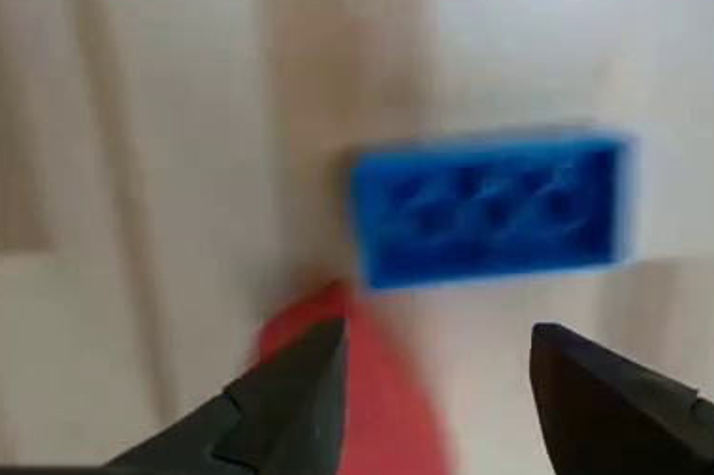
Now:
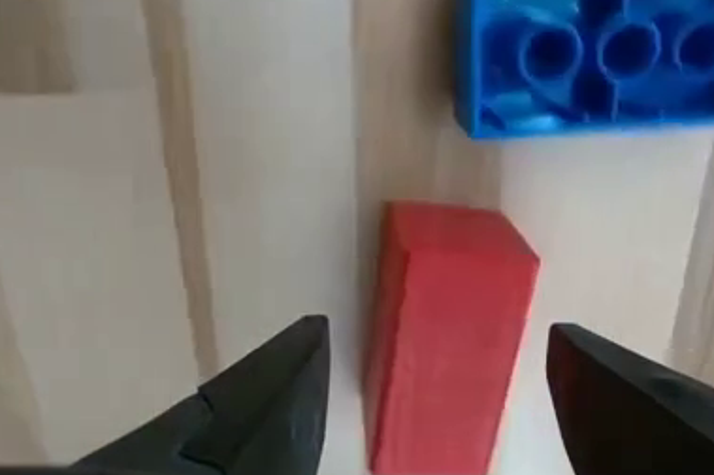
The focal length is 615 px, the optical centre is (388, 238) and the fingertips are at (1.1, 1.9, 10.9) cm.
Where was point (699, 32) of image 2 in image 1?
[557, 195]
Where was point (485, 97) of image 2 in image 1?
[381, 256]
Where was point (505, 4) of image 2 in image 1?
[391, 185]
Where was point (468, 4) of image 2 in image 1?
[361, 186]
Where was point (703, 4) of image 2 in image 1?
[554, 176]
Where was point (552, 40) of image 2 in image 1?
[433, 209]
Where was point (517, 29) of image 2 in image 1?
[402, 203]
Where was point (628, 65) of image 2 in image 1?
[499, 223]
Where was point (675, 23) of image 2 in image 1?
[533, 190]
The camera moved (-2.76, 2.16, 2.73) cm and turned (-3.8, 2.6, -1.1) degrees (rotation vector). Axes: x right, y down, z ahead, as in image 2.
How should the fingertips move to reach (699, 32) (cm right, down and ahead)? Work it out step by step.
Same point in image 1: (557, 195)
Lens distortion: small
With the camera's turn undone = (557, 195) rotated by (3.8, -2.6, 1.1) degrees = (530, 157)
Shift in x = 530 - 699 = -169 px
Pixels from centre = 530 - 388 = 142 px
Depth = (focal length * move right - pixels from centre * move ahead) / shift = (615 * (-2.76) - 142 * 2.73) / (-169) = (-1697.4 - 387.66) / (-169) = -2085.06 / (-169) = 12.3 cm
Right of the camera = (x - centre x) * depth / focal length = (699 - 388) * 12.3 / 615 = 6.2 cm
Down from the camera = (y - centre y) * depth / focal length = (32 - 238) * 12.3 / 615 = -4.1 cm
From the fingertips = (right, down, depth) - fingertips = (6.2, -4.1, 12.3) - (1.1, 1.9, 10.9) = (5.1, -6.0, 1.4) cm
Would closing now pinch that exact spot? no
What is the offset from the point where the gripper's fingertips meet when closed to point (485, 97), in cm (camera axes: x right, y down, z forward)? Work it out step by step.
Same point in image 1: (381, 256)
Lens distortion: small
With the camera's turn undone = (381, 256) rotated by (3.8, -2.6, 1.1) degrees = (353, 215)
Shift in x = 353 - 485 = -132 px
Pixels from centre = 353 - 388 = -35 px
Depth = (focal length * move right - pixels from centre * move ahead) / shift = (615 * (-2.76) - (-35) * 2.73) / (-132) = (-1697.4 - (-95.55)) / (-132) = -1601.85 / (-132) = 12.1 cm
Right of the camera = (x - centre x) * depth / focal length = (485 - 388) * 12.1 / 615 = 1.9 cm
Down from the camera = (y - centre y) * depth / focal length = (97 - 238) * 12.1 / 615 = -2.8 cm
From the fingertips = (right, down, depth) - fingertips = (1.9, -2.8, 12.1) - (1.1, 1.9, 10.9) = (0.8, -4.7, 1.2) cm
Would closing now pinch that exact spot? no
